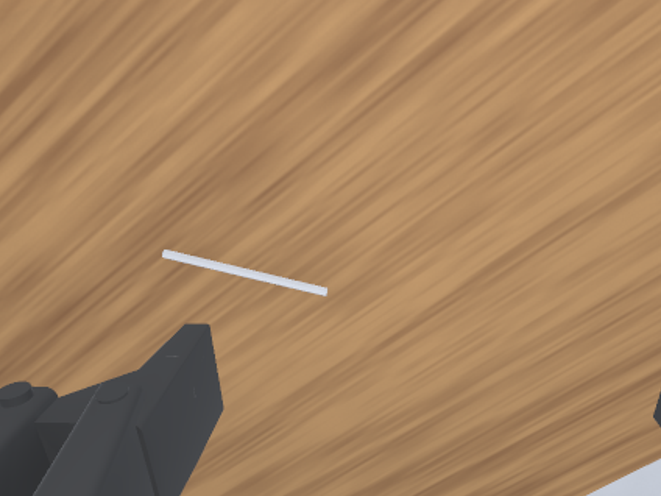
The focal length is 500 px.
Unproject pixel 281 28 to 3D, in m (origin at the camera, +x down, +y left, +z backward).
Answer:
(-0.072, 0.015, -0.177)

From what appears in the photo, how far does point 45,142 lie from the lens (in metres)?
0.198

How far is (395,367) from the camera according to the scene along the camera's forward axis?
0.215 meters

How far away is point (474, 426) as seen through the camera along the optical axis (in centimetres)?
22.1

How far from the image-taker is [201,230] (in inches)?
7.98

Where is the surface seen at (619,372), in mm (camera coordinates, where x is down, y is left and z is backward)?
(56, -130, -205)

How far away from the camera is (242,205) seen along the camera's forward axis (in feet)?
0.649

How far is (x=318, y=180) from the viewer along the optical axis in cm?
19.2

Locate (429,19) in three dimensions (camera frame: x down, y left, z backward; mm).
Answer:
(-75, -34, -171)

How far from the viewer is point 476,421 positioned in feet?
0.723

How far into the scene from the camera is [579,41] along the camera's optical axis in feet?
0.550

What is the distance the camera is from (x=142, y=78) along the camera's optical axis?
187 millimetres
